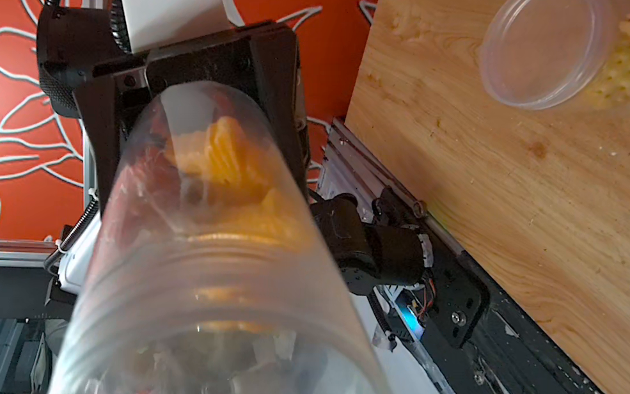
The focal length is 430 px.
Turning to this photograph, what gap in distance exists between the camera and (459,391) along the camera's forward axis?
490 millimetres

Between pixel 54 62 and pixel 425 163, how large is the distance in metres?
0.431

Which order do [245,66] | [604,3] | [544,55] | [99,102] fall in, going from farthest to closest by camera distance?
[544,55] > [604,3] > [245,66] > [99,102]

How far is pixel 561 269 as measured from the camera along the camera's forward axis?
1.305 ft

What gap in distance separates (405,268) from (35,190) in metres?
0.607

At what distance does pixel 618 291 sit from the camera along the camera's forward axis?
14.19 inches

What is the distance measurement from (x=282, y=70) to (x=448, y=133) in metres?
0.375

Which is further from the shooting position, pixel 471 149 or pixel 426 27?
pixel 426 27

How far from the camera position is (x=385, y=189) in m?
0.616

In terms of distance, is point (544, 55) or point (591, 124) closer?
point (544, 55)

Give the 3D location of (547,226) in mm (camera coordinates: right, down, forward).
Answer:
(180, 20, 410)

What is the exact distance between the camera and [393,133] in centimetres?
62.2

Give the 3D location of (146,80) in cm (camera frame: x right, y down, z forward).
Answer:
(-7.5, -4.8, 17.8)

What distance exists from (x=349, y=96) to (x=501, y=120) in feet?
1.188

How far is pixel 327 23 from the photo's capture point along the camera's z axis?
0.709m

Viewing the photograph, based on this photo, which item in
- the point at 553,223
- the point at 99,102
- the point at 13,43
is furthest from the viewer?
the point at 13,43

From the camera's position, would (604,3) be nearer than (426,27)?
Yes

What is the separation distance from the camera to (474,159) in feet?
1.592

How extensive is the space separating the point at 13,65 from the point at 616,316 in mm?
739

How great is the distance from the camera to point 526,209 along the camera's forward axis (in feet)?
1.404

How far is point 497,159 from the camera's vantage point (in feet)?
1.511

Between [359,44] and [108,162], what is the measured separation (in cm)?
65.6

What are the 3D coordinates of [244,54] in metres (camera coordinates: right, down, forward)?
(-0.032, -0.060, 0.188)
